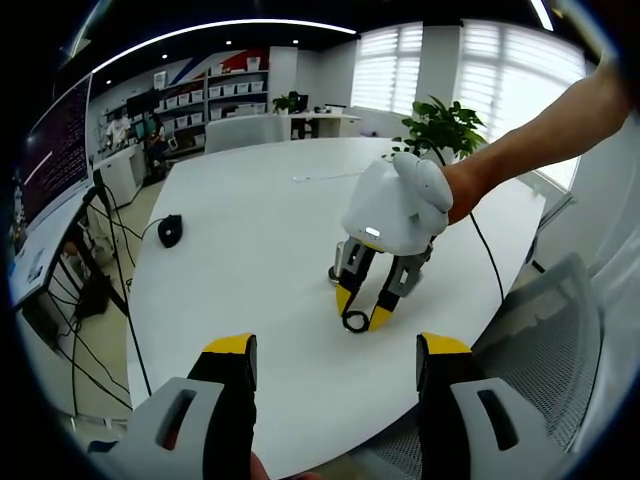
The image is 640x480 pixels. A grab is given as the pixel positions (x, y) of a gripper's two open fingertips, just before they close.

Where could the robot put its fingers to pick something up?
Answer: [[157, 236], [186, 226]]

